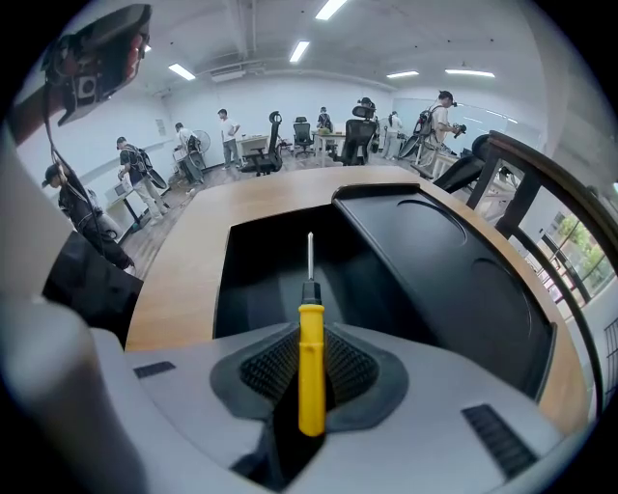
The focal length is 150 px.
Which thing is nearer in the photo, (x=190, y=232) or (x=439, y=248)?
(x=439, y=248)

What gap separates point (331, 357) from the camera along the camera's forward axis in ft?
0.273

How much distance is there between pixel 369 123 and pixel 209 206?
7.561 feet

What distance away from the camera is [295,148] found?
4228 millimetres

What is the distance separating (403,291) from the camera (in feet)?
0.268

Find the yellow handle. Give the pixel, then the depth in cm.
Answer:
(312, 332), 10.4 cm

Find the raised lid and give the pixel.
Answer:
(454, 281)

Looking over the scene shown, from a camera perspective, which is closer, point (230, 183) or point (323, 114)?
point (230, 183)

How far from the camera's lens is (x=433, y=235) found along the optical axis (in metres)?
0.113

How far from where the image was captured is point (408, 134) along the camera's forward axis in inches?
130.74

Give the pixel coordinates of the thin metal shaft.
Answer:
[310, 256]

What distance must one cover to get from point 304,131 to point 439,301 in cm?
514.1

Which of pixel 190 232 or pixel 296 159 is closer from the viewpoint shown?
pixel 190 232

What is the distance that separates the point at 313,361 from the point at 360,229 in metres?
0.111

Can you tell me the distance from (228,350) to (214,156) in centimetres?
543.3

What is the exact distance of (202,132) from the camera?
9.717ft

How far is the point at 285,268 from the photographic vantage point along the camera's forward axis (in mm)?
180

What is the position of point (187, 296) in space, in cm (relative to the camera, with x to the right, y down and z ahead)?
(-16.1, 6.2, 15.3)

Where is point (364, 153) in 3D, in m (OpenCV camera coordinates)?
(0.835, -1.489, 1.947)

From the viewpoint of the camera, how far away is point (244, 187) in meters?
0.391
